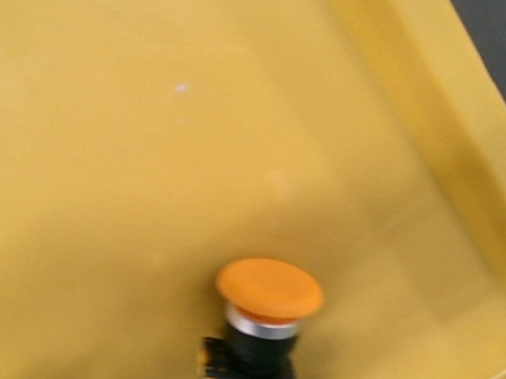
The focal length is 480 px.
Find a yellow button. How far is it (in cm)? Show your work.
Pixel: (272, 291)
Opposite edges: (219, 290), (321, 290)
Apparent size = 321 - 219 = 102 px
Physical size ≈ 3.8 cm
Distance = focal length × physical size / apparent size = 480 × 3.8 / 102 = 17.9 cm
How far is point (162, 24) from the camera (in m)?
0.168
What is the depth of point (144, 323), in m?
0.206
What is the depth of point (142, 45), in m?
0.170
